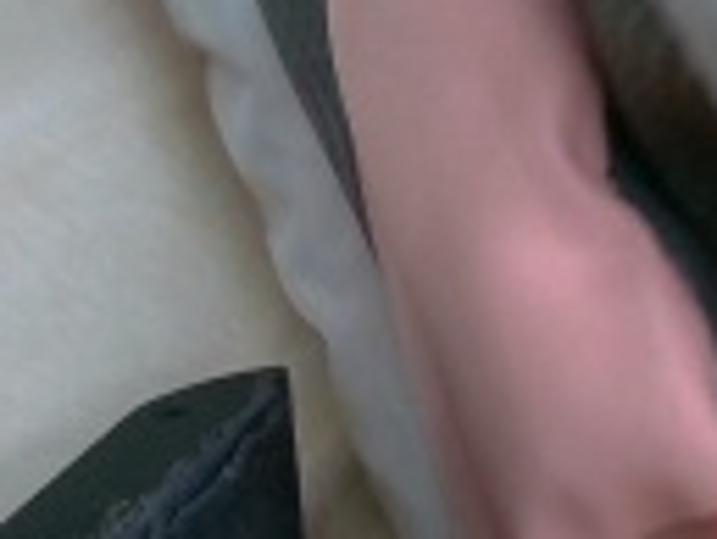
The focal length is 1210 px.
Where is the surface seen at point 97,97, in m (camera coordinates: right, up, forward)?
(-0.025, 0.017, 0.133)

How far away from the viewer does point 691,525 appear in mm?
69

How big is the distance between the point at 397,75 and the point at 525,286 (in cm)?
1.8

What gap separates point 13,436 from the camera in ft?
0.386

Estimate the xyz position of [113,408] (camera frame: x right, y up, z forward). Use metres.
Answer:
(-0.022, -0.013, 0.120)

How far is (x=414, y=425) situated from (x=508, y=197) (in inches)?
1.01

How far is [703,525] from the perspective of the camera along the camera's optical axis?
0.225 ft

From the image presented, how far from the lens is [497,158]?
0.262 feet

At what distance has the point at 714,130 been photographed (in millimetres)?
76

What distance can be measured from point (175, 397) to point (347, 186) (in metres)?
0.022

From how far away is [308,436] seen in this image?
0.370 ft

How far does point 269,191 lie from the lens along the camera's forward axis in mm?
109

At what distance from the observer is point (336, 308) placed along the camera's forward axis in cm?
10.2

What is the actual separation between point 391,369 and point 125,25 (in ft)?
0.187

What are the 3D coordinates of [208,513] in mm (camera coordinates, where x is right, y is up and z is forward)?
(-9, -16, 81)

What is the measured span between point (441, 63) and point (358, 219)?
0.069ft

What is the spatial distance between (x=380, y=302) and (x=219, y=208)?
0.116 feet

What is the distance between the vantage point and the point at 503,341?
76mm
